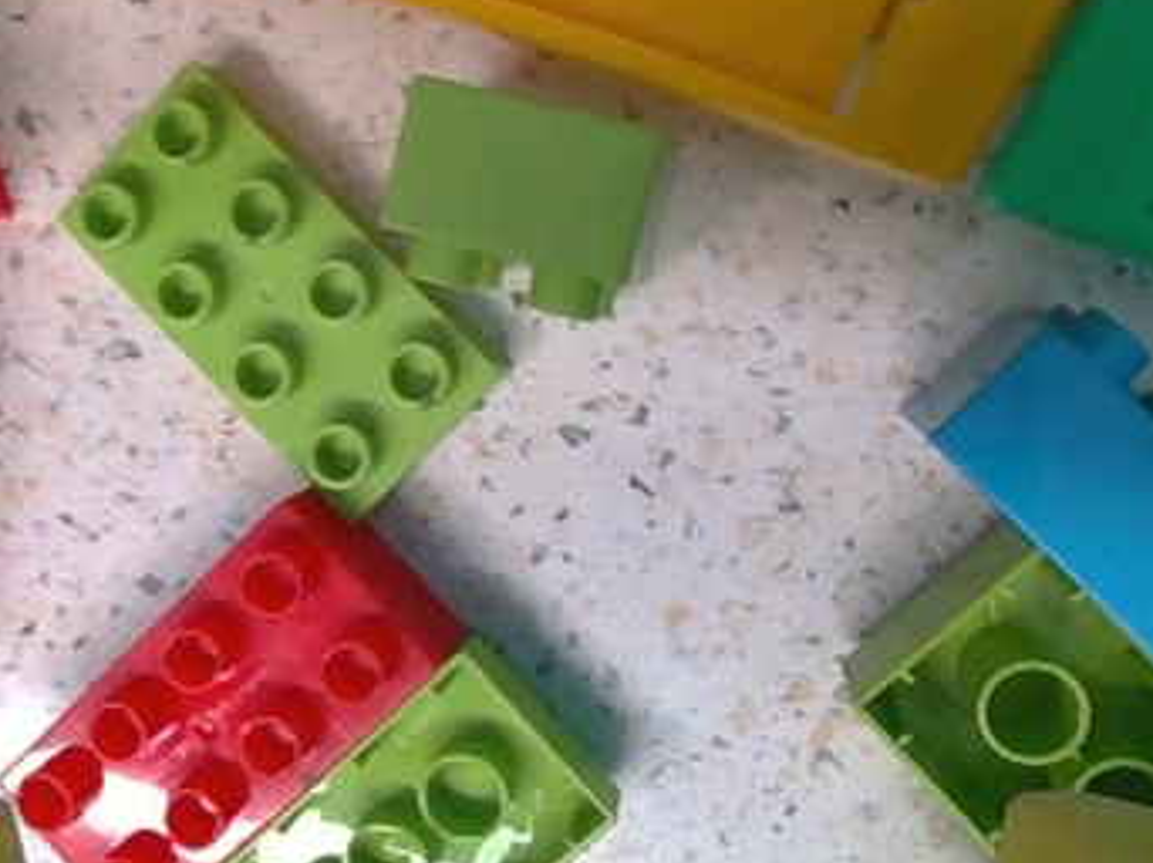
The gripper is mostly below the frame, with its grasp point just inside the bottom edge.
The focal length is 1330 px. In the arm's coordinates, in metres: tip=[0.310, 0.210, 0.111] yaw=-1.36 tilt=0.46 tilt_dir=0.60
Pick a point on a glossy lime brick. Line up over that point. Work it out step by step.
Glossy lime brick: at (399, 847)
Going straight down, the gripper lands at: (634, 585)
Error right in the image ~ -0.035 m
Error up in the image ~ -0.039 m
Image right, in the arm's axes = (cos(yaw), sin(yaw)) = (cos(-1.36), sin(-1.36)) = (0.209, -0.978)
Image up, in the arm's axes = (-sin(yaw), cos(yaw)) = (0.978, 0.209)
Move = error right * image right + error up * image up = -0.035 * (0.209, -0.978) + (-0.039) * (0.978, 0.209) = (-0.045, 0.026) m
New position = tip + move = (0.310, 0.210) + (-0.045, 0.026) = (0.265, 0.236) m
Distance to move = sqrt((-0.045)**2 + 0.026**2) = 0.052 m
Lined up to begin with (within 0.02 m)? 0.052 >= 0.02, so no
